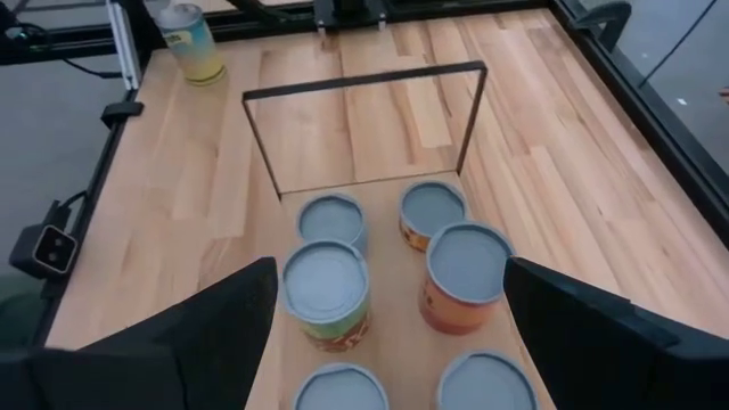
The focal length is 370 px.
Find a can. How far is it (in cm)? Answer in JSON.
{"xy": [469, 252], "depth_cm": 27.2}
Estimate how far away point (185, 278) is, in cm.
40.2
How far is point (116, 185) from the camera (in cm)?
48.1
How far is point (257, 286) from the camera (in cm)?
8.8
